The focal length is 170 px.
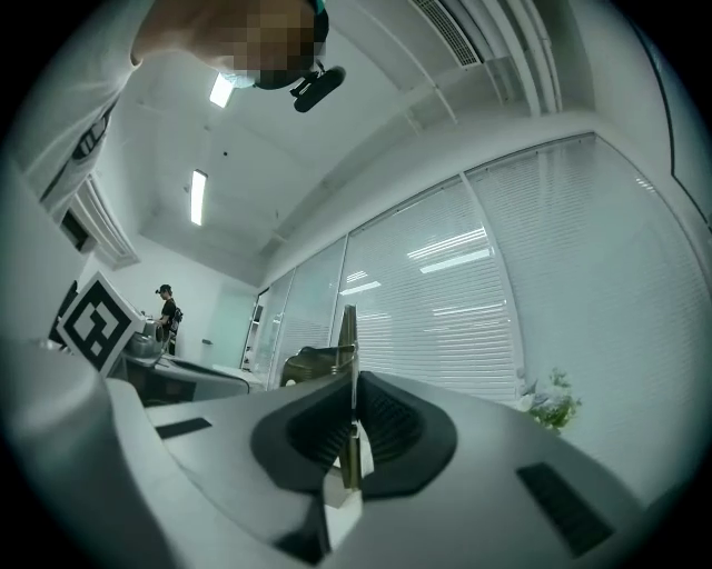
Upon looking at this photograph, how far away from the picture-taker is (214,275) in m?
3.06

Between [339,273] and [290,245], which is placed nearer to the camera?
[339,273]

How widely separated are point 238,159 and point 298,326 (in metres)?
2.55

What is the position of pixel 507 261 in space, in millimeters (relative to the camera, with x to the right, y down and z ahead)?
(667, -108, 595)

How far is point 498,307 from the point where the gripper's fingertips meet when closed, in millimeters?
748

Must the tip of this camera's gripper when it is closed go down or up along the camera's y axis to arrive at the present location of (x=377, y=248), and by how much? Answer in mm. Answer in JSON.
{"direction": "up", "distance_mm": 338}

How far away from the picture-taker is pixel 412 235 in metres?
1.06

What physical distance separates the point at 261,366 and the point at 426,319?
231.6cm

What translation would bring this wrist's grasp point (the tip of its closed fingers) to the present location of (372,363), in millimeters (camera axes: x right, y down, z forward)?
(90, 387, 787)

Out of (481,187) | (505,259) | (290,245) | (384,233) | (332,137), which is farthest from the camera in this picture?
(290,245)

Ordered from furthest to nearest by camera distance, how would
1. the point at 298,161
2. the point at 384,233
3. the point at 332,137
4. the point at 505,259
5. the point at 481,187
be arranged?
the point at 298,161
the point at 332,137
the point at 384,233
the point at 481,187
the point at 505,259

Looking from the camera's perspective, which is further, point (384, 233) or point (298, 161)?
point (298, 161)

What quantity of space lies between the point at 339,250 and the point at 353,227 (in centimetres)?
26.4

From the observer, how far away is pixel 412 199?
1.17 metres

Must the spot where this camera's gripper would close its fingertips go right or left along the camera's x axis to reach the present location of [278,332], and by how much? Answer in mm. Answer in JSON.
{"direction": "left", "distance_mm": 995}

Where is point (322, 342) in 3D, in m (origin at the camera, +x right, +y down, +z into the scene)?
(-0.278, 0.450, 1.273)

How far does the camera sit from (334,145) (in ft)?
5.66

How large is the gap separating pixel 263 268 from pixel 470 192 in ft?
14.45

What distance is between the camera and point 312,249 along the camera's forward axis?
6.988 feet

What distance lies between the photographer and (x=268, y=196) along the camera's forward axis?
2436mm

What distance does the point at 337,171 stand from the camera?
2095 millimetres

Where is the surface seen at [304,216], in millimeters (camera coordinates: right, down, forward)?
(-961, -1267, 2842)

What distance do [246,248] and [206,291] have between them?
1.43 m

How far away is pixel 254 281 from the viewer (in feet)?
12.22

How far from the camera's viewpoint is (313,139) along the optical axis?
1.67 m

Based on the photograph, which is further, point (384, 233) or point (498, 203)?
point (384, 233)

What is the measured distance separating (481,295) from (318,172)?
8.002ft
